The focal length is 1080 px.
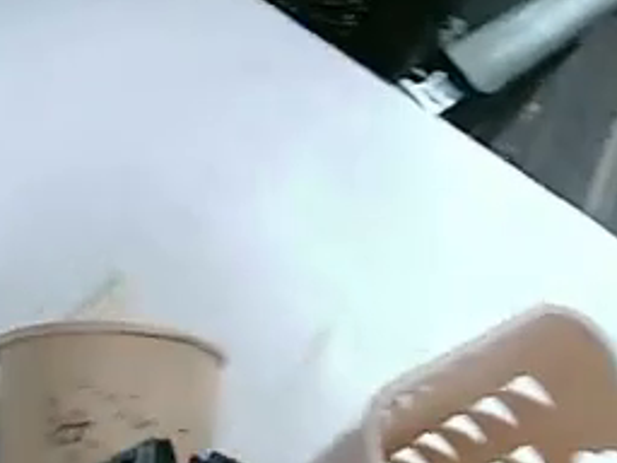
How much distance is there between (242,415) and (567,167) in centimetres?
129.1

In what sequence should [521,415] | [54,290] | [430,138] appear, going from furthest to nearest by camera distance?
[430,138]
[54,290]
[521,415]

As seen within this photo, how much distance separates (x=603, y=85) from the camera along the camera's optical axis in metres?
1.719

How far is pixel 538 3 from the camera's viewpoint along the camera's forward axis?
0.750m

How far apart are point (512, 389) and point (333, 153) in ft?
0.633

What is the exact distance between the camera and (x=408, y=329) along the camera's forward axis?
430 millimetres

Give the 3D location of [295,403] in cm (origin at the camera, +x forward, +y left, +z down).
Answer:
(39.4, 0.5, 6.3)

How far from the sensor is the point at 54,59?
425 mm

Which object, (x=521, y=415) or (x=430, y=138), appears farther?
(x=430, y=138)

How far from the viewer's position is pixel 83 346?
11.94 inches

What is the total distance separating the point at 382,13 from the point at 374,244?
21.2cm

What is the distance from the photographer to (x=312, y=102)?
18.38 inches

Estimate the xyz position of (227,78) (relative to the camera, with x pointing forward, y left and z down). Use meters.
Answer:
(0.454, 0.034, -0.063)

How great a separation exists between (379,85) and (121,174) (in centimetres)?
13.3

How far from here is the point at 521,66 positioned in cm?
71.6

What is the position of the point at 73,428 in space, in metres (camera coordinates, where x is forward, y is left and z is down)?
(0.295, 0.065, 0.054)

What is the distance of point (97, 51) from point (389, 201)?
0.133 meters

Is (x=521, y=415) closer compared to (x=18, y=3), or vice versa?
(x=521, y=415)

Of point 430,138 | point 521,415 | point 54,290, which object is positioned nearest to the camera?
point 521,415

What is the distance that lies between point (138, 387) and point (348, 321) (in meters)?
0.134

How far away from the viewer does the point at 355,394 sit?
0.406 metres

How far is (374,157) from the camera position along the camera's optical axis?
0.466 m
